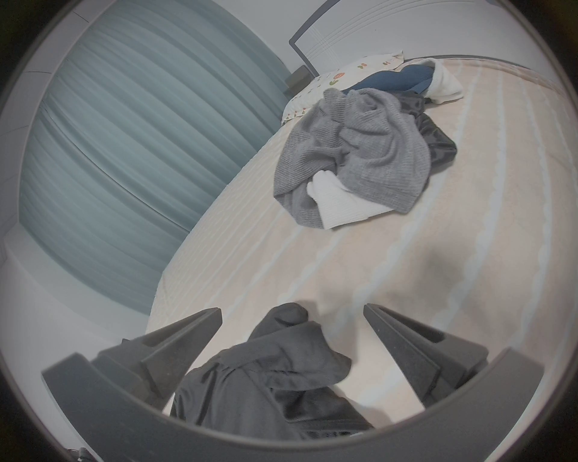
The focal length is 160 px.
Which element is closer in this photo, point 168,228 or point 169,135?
point 169,135

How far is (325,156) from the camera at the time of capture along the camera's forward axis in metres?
0.205

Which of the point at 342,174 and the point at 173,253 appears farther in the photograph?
the point at 173,253

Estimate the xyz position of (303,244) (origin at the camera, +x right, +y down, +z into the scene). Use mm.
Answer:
(23, 21, 240)

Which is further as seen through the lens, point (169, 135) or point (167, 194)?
point (167, 194)

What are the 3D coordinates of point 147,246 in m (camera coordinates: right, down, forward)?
(-1.424, 0.154, 1.237)

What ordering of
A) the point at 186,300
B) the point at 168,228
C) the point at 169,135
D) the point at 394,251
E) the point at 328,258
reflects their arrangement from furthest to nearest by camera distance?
the point at 168,228, the point at 169,135, the point at 186,300, the point at 328,258, the point at 394,251

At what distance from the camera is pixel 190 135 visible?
987 mm

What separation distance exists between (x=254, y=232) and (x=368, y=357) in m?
0.319

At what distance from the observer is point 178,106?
832mm

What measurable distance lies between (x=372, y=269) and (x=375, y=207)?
68 millimetres

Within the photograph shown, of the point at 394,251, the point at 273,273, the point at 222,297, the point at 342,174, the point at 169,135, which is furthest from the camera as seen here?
the point at 169,135

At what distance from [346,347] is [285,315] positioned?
69 mm

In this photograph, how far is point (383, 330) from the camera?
6.5cm

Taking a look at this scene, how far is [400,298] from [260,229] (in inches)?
11.54

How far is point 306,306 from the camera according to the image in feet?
0.584

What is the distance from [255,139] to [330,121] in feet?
4.024

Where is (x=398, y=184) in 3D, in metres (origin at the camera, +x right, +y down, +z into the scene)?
(0.108, -0.046, 0.131)

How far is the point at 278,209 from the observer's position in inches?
13.67

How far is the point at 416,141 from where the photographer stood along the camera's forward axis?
5.21 inches

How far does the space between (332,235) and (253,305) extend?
16.7cm

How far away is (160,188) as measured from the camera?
1.075m

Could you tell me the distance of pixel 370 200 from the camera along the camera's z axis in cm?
15.9
